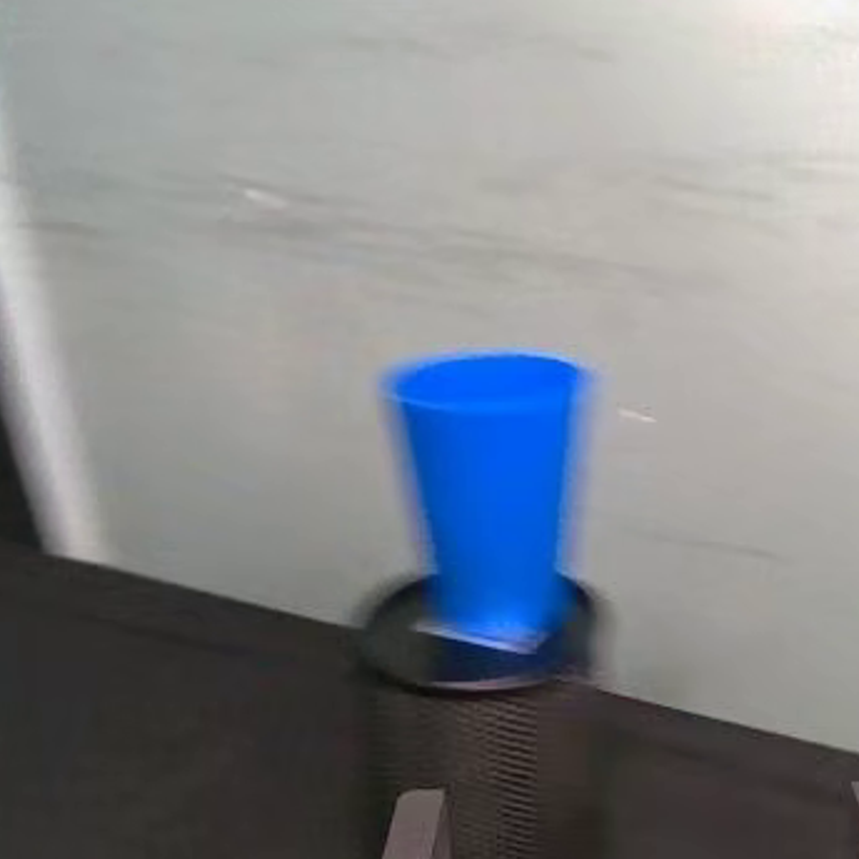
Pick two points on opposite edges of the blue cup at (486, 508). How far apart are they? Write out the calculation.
Physical size ≈ 9.8 cm
Endpoints: (486, 353), (486, 645)
Size in the image = 645 - 353 = 292 px
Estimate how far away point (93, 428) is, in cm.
97.5
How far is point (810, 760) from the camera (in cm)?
40.5
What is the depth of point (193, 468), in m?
0.93
